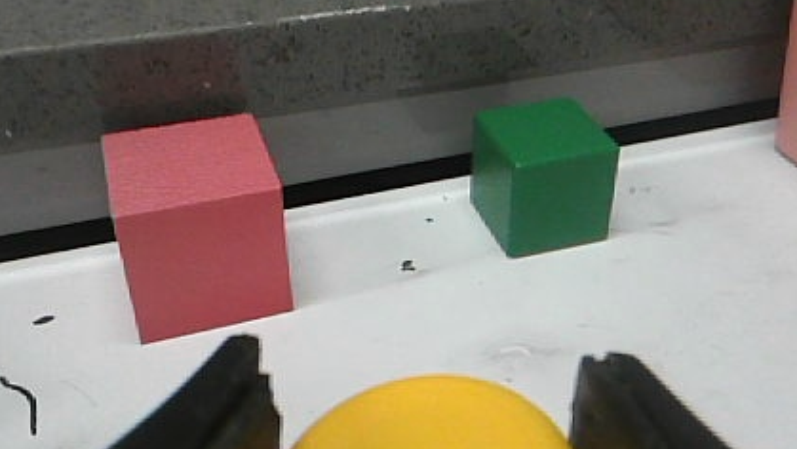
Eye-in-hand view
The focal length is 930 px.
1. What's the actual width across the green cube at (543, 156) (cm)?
6 centimetres
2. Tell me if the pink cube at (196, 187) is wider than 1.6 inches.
yes
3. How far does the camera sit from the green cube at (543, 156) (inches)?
15 inches
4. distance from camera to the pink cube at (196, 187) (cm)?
34 centimetres
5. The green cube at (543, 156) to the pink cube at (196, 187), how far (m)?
0.14 metres
